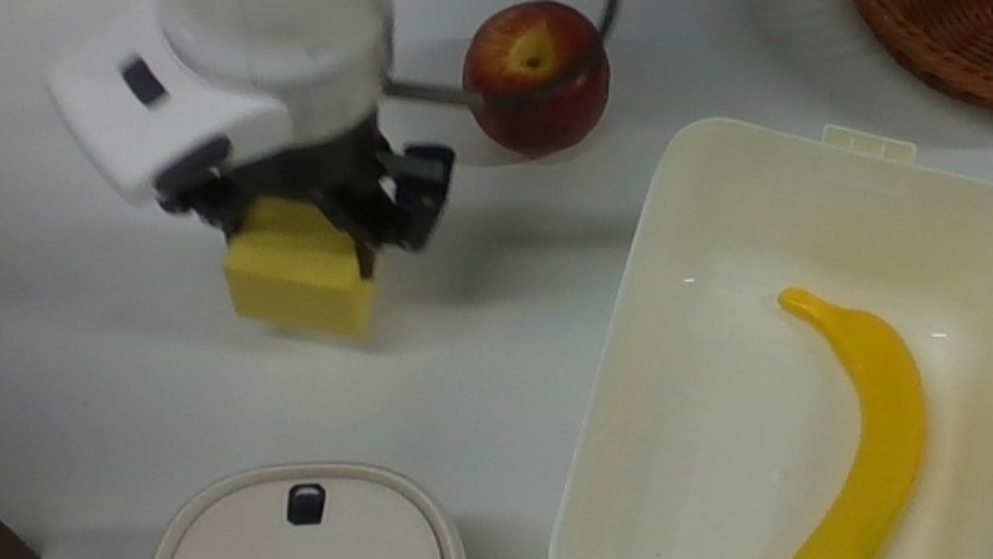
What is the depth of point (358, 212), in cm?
77.3
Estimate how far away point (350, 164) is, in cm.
70.6
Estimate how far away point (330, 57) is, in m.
0.61
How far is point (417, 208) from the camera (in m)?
0.76
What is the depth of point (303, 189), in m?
0.70
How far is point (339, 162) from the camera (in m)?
0.70
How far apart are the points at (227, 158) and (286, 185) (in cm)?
6.0
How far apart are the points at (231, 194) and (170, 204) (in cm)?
4.2
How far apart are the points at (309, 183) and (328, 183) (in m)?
0.009
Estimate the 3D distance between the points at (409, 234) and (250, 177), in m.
0.10
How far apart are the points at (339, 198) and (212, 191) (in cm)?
7.6
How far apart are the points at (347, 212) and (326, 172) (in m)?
0.06
